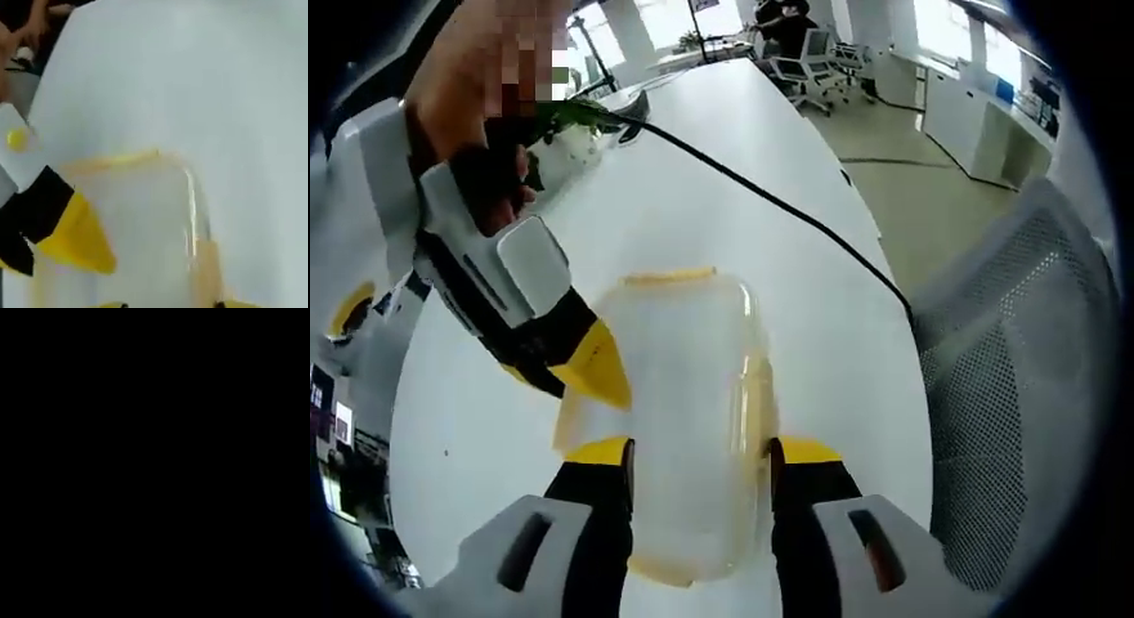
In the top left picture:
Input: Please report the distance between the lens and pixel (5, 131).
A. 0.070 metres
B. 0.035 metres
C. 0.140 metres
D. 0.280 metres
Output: A.
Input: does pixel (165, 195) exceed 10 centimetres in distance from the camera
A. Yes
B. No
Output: A.
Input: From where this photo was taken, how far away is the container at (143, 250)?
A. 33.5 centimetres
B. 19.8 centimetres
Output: B.
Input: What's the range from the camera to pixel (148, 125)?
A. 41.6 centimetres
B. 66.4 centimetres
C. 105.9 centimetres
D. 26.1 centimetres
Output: D.
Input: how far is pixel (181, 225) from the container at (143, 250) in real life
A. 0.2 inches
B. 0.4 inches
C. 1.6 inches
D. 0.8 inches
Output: C.
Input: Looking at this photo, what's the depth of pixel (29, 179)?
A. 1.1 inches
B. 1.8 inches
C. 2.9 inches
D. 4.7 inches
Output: C.
